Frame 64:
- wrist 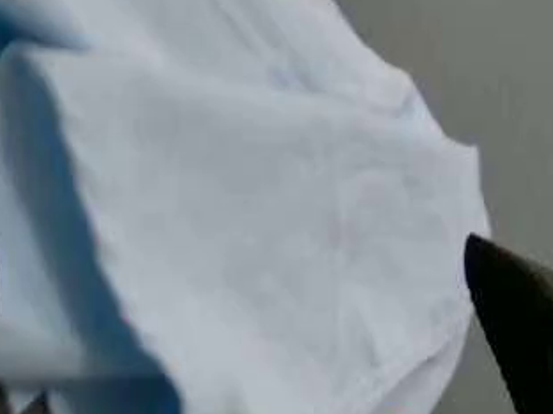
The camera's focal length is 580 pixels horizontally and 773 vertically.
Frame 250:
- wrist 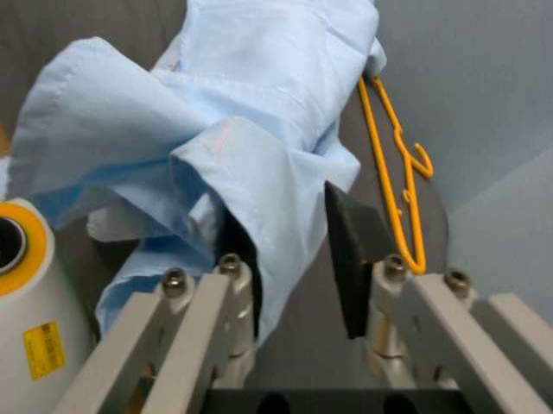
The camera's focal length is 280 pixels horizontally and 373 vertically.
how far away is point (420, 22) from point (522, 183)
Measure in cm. 30.3 centimeters.
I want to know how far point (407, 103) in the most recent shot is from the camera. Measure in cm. 62.1 centimeters.
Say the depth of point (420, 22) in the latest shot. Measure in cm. 56.5 centimeters.
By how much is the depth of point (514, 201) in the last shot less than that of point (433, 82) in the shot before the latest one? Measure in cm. 15.9 centimeters.
